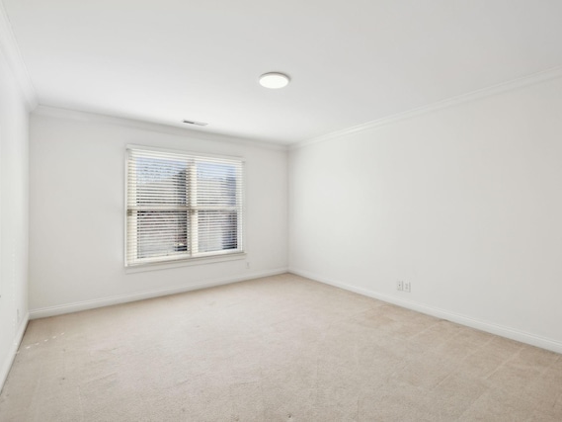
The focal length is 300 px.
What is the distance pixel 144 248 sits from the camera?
4250 mm

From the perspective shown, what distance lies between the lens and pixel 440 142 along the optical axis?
11.3 ft

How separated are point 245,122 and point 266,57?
1.79 metres

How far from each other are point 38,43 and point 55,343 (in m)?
2.61

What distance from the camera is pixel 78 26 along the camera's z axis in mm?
2048

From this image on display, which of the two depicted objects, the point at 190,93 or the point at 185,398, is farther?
the point at 190,93

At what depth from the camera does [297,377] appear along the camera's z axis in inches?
88.4

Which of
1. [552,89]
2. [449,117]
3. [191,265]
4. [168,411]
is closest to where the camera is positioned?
[168,411]

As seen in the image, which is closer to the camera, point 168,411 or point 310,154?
point 168,411

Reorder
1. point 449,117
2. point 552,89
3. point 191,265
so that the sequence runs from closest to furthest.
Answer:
point 552,89 → point 449,117 → point 191,265

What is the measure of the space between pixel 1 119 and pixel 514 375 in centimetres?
434

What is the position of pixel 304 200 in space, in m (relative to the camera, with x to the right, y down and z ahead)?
(0.44, -0.20, 5.42)

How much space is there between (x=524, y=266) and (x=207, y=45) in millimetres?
3438

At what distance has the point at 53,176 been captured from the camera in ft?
11.9

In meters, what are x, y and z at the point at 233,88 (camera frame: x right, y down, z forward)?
(-0.48, -1.26, 3.05)

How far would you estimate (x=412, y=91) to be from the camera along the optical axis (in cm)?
310

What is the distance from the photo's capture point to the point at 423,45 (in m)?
2.24

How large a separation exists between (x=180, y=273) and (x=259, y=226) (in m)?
1.58

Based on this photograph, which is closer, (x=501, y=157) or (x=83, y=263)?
(x=501, y=157)

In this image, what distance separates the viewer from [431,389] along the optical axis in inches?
81.8

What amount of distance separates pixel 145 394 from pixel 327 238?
3.46m

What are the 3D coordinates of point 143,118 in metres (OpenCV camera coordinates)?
(-1.85, -1.26, 4.03)

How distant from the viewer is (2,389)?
213 cm
